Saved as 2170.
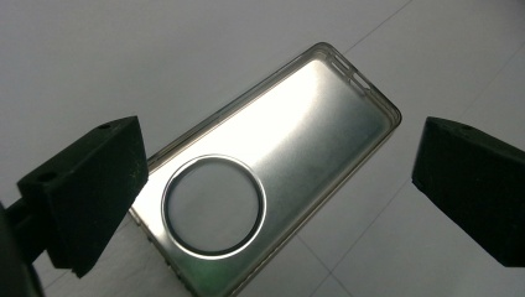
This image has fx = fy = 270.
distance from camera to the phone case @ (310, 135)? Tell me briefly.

About 17.3 cm from the camera.

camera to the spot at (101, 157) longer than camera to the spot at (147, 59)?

No

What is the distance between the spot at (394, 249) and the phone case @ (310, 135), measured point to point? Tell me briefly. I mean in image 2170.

Somewhere around 8.4 cm.

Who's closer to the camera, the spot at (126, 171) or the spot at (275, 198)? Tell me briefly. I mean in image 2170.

The spot at (126, 171) sits closer.

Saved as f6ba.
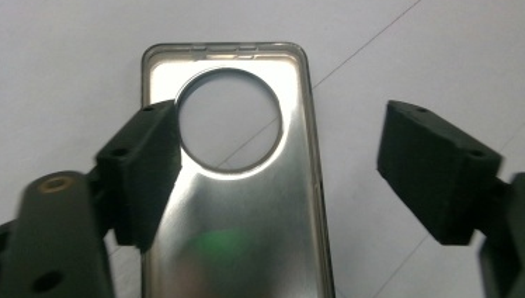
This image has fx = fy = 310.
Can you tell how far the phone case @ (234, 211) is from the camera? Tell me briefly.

Roughly 14.1 cm.

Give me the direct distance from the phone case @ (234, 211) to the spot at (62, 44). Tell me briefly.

Somewhere around 11.9 cm.

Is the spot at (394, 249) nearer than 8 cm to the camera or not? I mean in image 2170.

No

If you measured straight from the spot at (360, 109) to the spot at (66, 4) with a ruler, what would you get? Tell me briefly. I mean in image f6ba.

~16.1 cm

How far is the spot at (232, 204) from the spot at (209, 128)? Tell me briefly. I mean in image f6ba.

About 3.8 cm apart.

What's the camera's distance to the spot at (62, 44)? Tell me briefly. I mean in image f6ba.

Its depth is about 14.9 cm.

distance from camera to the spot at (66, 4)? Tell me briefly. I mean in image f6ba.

About 15.4 cm from the camera.

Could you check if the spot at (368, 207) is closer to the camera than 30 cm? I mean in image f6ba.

Yes

